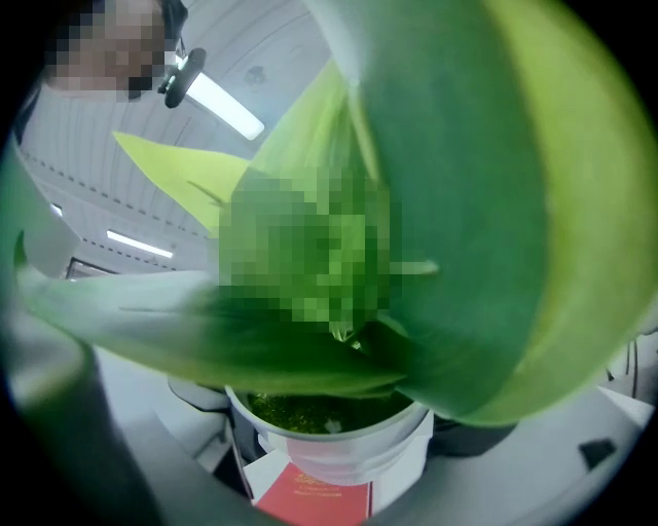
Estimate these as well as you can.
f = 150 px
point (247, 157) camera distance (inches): 56.0
